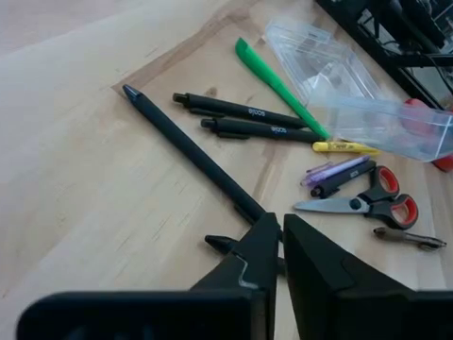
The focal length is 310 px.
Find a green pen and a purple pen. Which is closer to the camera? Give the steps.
Green pen: at (257, 65), depth ≈ 30.9 cm
Purple pen: at (313, 178), depth ≈ 26.6 cm
Compare the depths: 26.6 < 30.9
Answer: purple pen
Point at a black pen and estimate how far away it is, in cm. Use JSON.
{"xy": [209, 107], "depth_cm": 23.3}
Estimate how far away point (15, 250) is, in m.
0.123
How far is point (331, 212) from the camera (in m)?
0.265
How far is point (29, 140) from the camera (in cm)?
14.9
